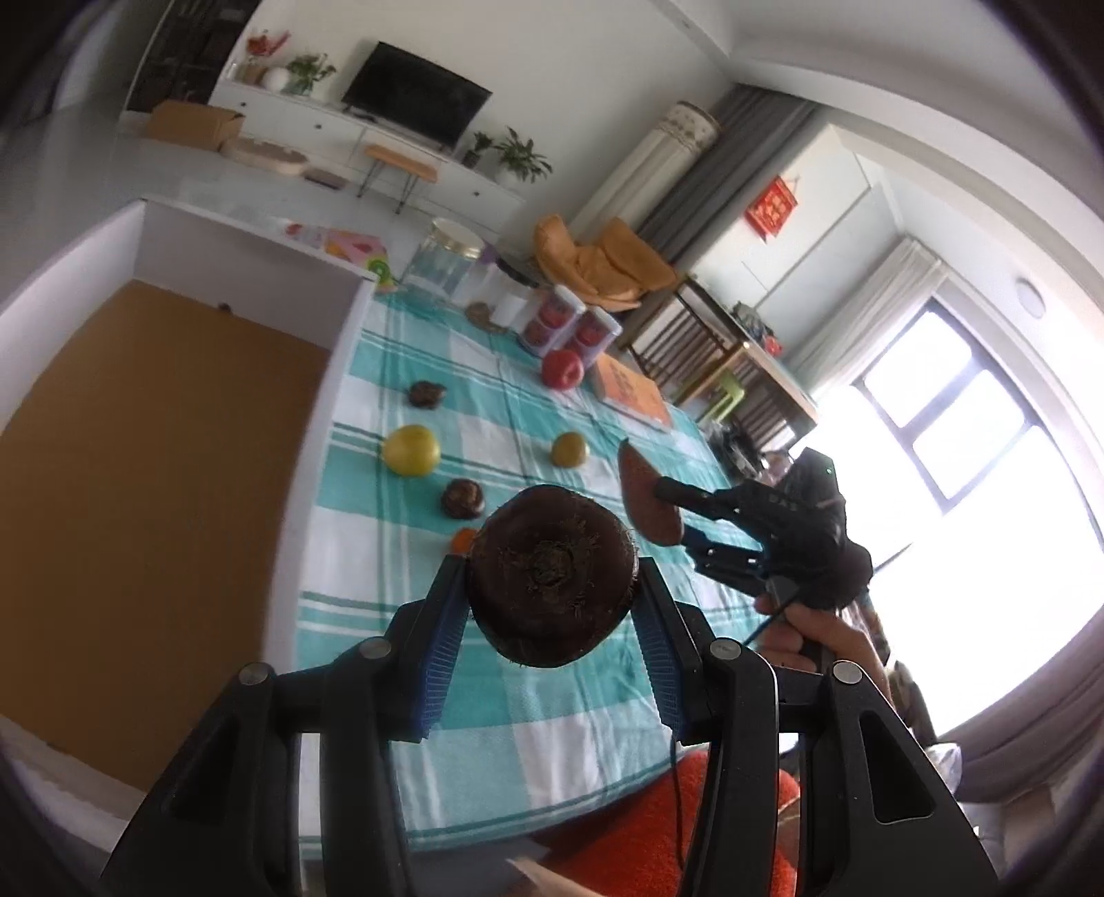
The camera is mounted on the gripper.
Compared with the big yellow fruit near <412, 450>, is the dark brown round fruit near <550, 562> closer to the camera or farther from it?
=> closer
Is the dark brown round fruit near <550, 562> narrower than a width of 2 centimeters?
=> no
